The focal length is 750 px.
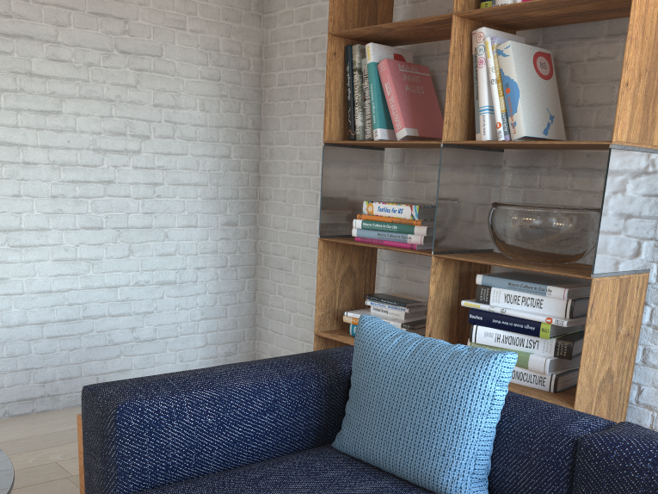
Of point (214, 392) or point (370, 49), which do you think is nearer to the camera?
point (214, 392)

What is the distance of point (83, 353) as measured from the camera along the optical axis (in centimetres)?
372

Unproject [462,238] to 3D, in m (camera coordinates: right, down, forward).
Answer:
(0.51, -0.03, 2.94)

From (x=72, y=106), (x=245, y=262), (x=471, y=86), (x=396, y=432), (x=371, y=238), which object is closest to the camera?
(x=396, y=432)

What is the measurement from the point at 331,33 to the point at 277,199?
3.89 feet

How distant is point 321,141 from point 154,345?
1.37 m

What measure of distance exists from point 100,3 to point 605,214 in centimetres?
251

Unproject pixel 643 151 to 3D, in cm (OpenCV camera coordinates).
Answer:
(99, -29, 245)

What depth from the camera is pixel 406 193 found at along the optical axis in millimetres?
3508

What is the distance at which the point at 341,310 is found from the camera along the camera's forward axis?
3462mm

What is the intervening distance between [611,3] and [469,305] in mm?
1057

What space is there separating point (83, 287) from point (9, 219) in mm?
469

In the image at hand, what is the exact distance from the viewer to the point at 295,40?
13.4 ft

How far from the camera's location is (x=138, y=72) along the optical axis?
3.80m

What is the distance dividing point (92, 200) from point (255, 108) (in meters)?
1.07

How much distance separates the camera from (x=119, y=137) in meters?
3.76

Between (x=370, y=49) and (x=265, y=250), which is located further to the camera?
(x=265, y=250)

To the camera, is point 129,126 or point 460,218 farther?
point 129,126

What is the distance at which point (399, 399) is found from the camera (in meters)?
1.94

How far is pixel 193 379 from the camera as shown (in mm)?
2026

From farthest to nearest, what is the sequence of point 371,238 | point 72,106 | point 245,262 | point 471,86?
1. point 245,262
2. point 72,106
3. point 371,238
4. point 471,86

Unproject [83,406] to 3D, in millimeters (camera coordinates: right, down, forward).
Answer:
(-644, 414, 1921)

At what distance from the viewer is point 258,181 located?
14.2 feet
